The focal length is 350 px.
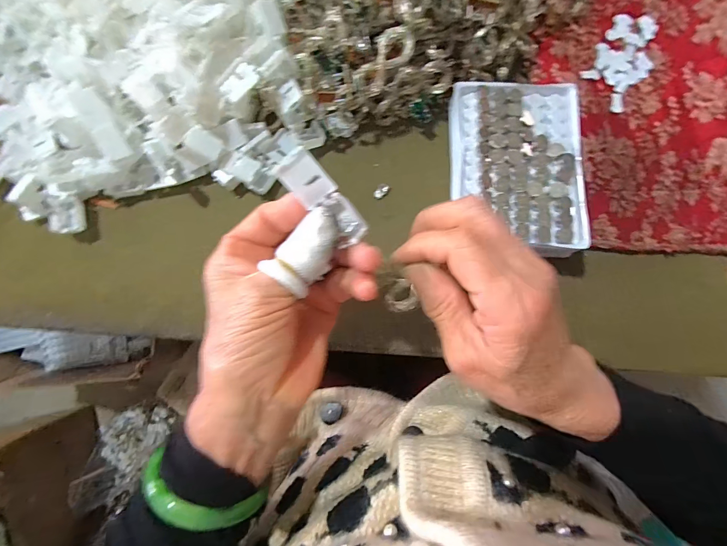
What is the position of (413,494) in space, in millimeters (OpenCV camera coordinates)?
(27, 120, 190)

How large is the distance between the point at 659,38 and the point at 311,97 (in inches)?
11.86

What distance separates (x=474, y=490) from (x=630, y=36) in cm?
38.2

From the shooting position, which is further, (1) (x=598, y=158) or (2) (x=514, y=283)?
(1) (x=598, y=158)

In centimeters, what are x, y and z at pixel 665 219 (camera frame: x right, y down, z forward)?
(24.5, -4.4, 28.5)

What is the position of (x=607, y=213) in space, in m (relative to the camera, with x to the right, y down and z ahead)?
(0.198, -0.048, 0.284)

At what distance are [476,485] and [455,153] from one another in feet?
0.742

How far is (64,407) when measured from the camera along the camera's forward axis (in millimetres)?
981

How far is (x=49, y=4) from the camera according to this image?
250 millimetres

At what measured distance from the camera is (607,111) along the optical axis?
0.294 m

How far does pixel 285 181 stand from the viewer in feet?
0.579

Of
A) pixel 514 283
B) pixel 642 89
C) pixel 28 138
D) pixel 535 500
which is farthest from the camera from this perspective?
pixel 642 89

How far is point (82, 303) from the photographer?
0.274m

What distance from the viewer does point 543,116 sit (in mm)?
270

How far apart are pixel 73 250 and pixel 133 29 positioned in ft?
0.566

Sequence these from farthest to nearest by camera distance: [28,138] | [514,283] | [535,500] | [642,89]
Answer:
[642,89] > [28,138] > [535,500] > [514,283]

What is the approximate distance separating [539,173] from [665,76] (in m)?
0.162

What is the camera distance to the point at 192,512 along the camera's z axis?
0.189m

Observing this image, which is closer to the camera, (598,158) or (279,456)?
(598,158)

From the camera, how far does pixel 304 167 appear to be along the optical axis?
0.586 ft

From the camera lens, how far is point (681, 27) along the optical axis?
29.2 cm

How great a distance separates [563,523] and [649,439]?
11.4cm
